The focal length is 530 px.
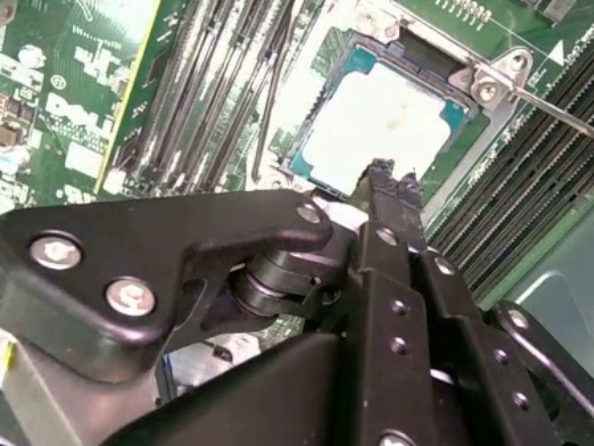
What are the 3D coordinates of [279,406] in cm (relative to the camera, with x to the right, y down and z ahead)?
(-0.2, 2.4, 6.9)

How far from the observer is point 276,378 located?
73mm

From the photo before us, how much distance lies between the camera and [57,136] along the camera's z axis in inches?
8.36

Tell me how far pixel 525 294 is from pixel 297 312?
146 mm

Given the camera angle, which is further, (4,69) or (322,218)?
(4,69)

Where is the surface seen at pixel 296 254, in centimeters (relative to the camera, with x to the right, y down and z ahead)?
(0.0, 0.6, 10.8)

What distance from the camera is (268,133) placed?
0.648ft

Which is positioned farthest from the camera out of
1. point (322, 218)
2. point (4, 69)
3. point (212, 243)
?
point (4, 69)

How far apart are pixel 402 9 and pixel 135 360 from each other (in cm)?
14.3

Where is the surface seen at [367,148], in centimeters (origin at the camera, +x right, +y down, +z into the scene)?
(2.6, -2.7, 18.9)

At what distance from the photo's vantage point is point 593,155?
186 millimetres

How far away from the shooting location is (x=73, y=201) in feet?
0.76

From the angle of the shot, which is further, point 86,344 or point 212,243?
point 212,243

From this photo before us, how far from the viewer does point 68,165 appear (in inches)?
8.64

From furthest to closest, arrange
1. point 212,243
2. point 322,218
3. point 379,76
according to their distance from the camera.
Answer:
point 379,76 > point 322,218 > point 212,243

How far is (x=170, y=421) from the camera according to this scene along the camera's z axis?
61 millimetres

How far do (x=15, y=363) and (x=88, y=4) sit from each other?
147 mm

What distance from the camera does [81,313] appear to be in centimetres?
6.6

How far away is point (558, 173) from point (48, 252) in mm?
176

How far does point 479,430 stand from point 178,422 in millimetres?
46

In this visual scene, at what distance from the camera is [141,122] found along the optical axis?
0.19m

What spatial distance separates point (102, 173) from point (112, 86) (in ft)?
0.12

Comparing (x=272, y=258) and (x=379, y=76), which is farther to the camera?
(x=379, y=76)
